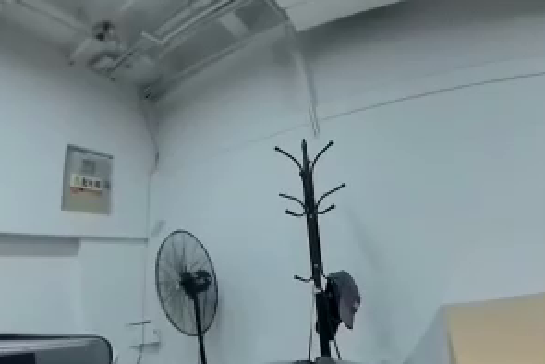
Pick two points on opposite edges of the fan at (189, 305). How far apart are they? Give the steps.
Actual span ≈ 45.8 cm
Endpoints: (161, 305), (217, 305)
Span in the image = 217 − 161 = 56 px
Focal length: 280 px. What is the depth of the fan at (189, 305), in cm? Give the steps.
Depth = focal length × actual span ÷ span in the image = 280 × 45.8 ÷ 56 = 229.0 cm
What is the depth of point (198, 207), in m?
2.77
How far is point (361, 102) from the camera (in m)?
2.18
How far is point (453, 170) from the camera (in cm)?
185.1
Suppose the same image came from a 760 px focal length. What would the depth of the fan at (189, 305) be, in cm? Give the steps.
Depth = focal length × actual span ÷ span in the image = 760 × 45.8 ÷ 56 = 621.6 cm
